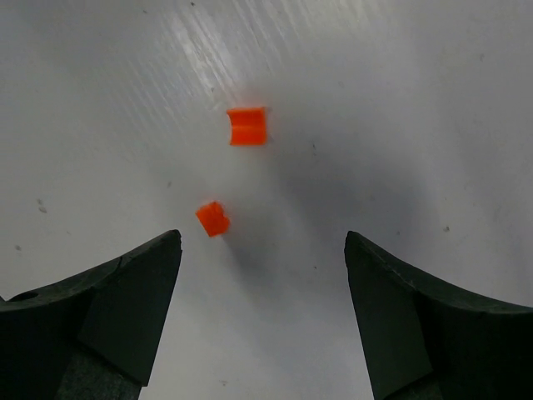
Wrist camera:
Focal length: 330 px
<question>Verify: width of the small orange lego at pixel (213, 220) > 3 cm?</question>
<answer>No.</answer>
<question>From the camera, how far is the small orange lego at pixel (213, 220)? Report lengths in cm. No need to be exact. Reply in plain English.</question>
<answer>Around 17 cm.</answer>
